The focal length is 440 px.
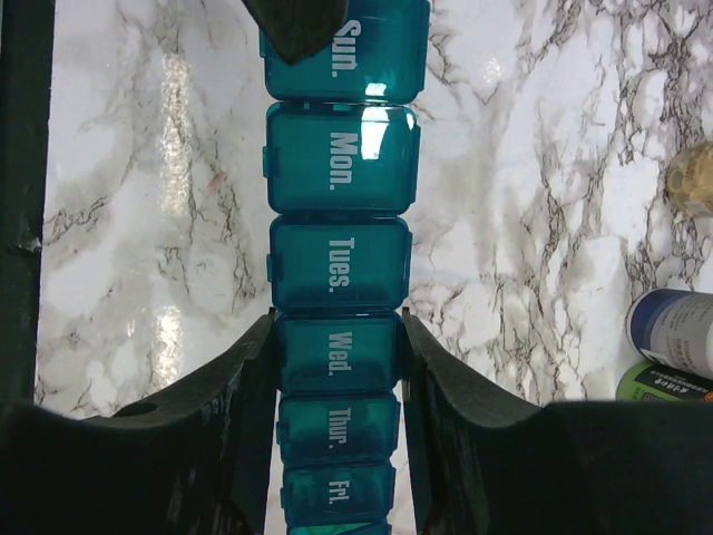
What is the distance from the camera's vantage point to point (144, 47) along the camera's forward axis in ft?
0.796

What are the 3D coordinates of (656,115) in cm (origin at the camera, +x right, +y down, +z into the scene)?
(20.0, -10.4, 29.2)

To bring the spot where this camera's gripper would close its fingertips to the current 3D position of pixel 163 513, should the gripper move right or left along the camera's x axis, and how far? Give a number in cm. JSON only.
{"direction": "left", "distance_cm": 2.2}

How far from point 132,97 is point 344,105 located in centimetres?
19.0

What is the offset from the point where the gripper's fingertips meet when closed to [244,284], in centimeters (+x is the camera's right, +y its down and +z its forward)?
(-6.2, -1.1, 10.9)

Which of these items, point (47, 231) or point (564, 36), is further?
point (564, 36)

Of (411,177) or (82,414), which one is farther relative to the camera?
(82,414)

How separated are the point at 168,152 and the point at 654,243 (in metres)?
0.319

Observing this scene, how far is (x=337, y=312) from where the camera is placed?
130 mm

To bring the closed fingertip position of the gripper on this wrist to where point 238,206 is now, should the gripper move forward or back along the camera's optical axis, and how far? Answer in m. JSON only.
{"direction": "forward", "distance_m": 0.106}

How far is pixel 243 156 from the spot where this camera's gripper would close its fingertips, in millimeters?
149

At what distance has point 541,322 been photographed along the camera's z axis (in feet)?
0.944

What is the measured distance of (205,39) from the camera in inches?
9.73

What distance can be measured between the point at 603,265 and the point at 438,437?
0.257 metres

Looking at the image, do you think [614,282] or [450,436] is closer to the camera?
[450,436]

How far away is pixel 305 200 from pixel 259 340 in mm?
40

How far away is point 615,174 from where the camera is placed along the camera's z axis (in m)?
0.289

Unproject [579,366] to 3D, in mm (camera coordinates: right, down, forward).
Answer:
(149, 65, 294)

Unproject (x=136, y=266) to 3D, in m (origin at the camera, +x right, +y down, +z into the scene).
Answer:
(-0.128, -0.002, 0.249)

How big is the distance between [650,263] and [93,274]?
35.4 centimetres

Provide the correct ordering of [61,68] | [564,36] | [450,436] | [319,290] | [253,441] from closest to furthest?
[450,436]
[253,441]
[319,290]
[61,68]
[564,36]

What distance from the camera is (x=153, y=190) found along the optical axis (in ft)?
0.813

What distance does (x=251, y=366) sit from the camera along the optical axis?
102 millimetres

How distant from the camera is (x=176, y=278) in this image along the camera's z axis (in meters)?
0.252

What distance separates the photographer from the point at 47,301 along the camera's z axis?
0.242 meters

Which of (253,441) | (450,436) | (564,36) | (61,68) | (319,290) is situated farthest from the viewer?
(564,36)

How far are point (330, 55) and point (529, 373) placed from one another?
0.250m
